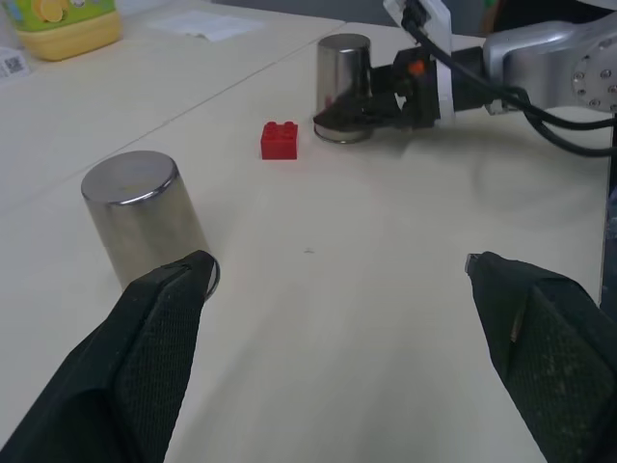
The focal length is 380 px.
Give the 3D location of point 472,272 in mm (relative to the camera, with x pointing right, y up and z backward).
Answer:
(43, -10, -99)

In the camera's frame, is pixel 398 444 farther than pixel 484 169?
No

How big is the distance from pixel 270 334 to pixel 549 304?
160mm

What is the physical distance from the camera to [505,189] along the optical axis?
29.1 cm

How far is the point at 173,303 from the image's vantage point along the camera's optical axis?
0.076m

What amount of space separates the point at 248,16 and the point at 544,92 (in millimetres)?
567

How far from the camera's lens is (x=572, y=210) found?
274mm

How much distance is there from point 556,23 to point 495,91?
0.202 ft

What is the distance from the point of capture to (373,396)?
0.576 feet

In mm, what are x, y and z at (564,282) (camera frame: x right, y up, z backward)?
(50, -10, -73)

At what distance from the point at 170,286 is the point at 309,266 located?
0.170 metres

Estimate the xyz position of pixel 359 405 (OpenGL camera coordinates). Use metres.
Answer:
(0.023, -0.079, -0.173)

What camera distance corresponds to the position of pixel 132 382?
61 millimetres

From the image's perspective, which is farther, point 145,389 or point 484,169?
point 484,169

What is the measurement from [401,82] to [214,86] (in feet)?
0.832

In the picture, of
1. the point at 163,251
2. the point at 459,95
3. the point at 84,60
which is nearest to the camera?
the point at 163,251

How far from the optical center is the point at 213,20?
0.659m

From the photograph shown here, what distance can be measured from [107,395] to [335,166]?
29.0cm

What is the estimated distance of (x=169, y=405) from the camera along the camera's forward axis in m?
0.073

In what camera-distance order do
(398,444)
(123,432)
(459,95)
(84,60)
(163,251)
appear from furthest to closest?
1. (84,60)
2. (459,95)
3. (163,251)
4. (398,444)
5. (123,432)

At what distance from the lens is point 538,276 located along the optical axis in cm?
7.5

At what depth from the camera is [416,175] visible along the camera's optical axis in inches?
12.21

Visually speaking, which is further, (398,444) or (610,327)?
(398,444)
